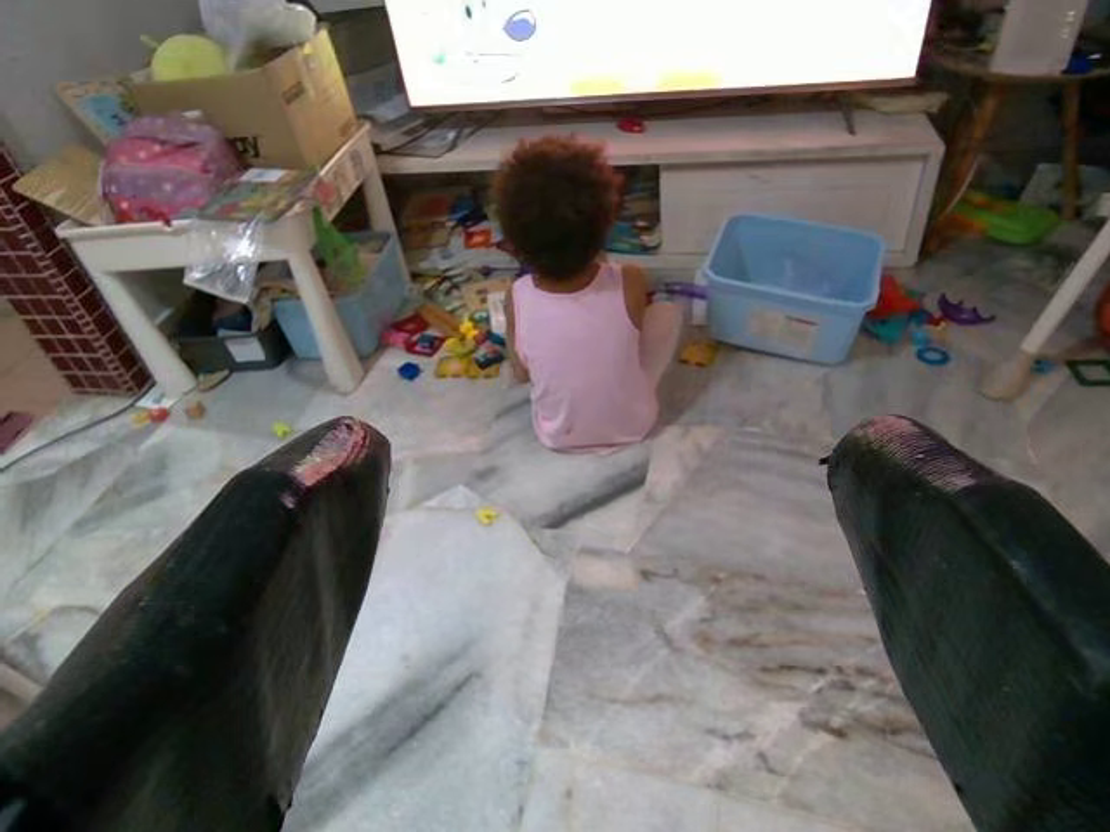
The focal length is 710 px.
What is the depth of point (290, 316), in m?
1.469
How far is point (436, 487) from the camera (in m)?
1.217
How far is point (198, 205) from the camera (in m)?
1.243
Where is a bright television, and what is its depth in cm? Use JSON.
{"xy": [472, 52], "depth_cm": 157.5}
